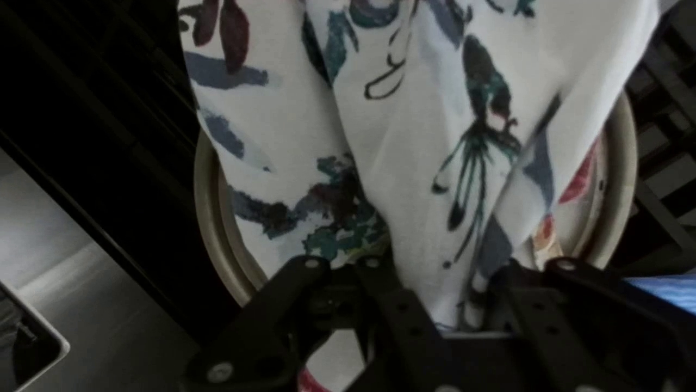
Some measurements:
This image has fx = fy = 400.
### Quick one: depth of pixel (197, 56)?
~13.7 centimetres

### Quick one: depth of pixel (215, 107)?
~14.0 centimetres

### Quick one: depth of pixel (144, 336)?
~30.5 centimetres

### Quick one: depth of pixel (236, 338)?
~9.2 centimetres

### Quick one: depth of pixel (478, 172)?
~11.4 centimetres

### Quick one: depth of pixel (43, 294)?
~27.9 centimetres

